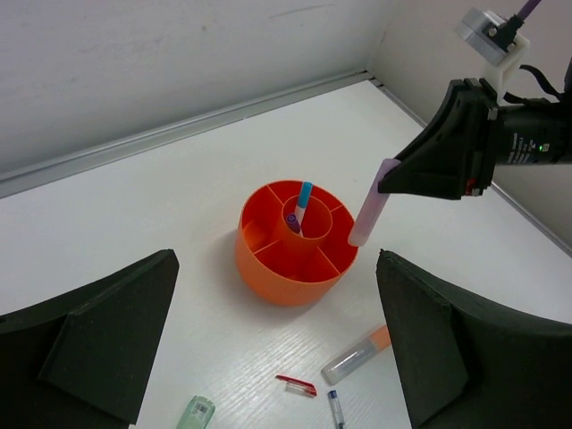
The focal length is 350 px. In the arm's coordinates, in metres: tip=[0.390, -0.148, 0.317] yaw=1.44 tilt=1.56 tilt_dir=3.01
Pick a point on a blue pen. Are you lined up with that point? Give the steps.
Blue pen: at (307, 187)
Going straight down, the gripper lands at: (224, 405)
Offset right in the image ≈ 0.064 m
Offset up in the image ≈ 0.204 m
Image right, in the arm's axes = (cos(yaw), sin(yaw)) = (cos(1.44), sin(1.44)) = (0.130, 0.991)
Image up, in the arm's axes = (-sin(yaw), cos(yaw)) = (-0.991, 0.130)
Move = offset right * image right + offset up * image up = 0.064 * (0.130, 0.991) + 0.204 * (-0.991, 0.130) = (-0.194, 0.090) m
Target = tip + move = (0.390, -0.148) + (-0.194, 0.090) = (0.196, -0.058) m
Length of the move = sqrt((-0.194)^2 + 0.090^2) = 0.214 m
Lined up (within 0.02 m)? 0.214 >= 0.02, so no
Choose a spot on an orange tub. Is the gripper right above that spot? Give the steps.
Orange tub: at (290, 268)
Going straight down, the gripper lands at: (224, 405)
Offset right in the image ≈ 0.063 m
Offset up in the image ≈ 0.147 m
Image right, in the arm's axes = (cos(yaw), sin(yaw)) = (cos(1.44), sin(1.44)) = (0.130, 0.991)
Image up, in the arm's axes = (-sin(yaw), cos(yaw)) = (-0.991, 0.130)
Move = offset right * image right + offset up * image up = 0.063 * (0.130, 0.991) + 0.147 * (-0.991, 0.130) = (-0.137, 0.082) m
Target = tip + move = (0.390, -0.148) + (-0.137, 0.082) = (0.253, -0.066) m
Length of the move = sqrt((-0.137)^2 + 0.082^2) = 0.160 m
Lined up (within 0.02 m)? 0.160 >= 0.02, so no
